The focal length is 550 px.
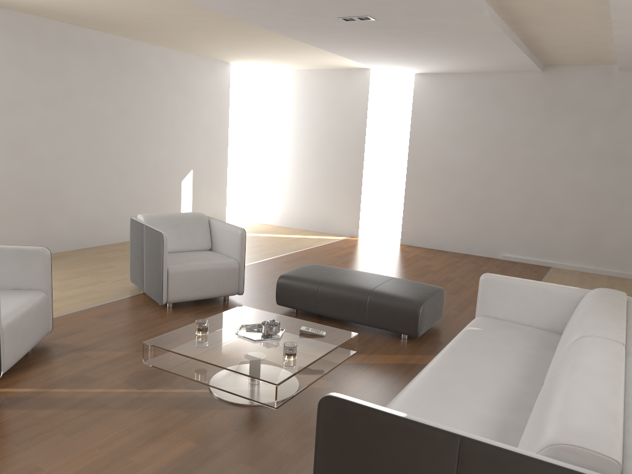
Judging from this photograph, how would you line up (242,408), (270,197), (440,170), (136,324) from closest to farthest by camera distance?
1. (242,408)
2. (136,324)
3. (440,170)
4. (270,197)

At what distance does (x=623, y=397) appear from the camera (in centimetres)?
177

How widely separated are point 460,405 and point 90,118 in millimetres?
5769

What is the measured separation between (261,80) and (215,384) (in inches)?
285

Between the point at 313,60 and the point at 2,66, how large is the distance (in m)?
3.92

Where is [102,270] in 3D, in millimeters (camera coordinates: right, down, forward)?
(-2241, 346, 5736)

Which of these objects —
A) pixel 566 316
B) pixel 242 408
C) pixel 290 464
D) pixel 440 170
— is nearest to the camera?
pixel 290 464

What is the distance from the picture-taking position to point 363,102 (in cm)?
836

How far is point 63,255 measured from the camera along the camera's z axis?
20.7 feet

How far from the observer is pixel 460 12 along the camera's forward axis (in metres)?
4.28

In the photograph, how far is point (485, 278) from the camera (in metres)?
3.61

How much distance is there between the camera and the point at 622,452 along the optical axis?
4.78ft

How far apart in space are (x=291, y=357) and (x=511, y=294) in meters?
1.56

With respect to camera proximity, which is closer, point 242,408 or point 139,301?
point 242,408

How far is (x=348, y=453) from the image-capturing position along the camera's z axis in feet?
5.66

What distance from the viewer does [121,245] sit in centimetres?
703

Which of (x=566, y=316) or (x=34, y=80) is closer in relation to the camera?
(x=566, y=316)

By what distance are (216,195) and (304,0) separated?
4.93 m

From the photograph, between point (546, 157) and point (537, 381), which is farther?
point (546, 157)

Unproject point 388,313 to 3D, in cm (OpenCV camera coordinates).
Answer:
(55, 58, 414)

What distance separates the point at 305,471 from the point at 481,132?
6130 millimetres

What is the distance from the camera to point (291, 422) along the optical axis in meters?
2.86

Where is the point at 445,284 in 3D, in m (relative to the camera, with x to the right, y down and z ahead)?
(1.41, 0.52, 5.98)
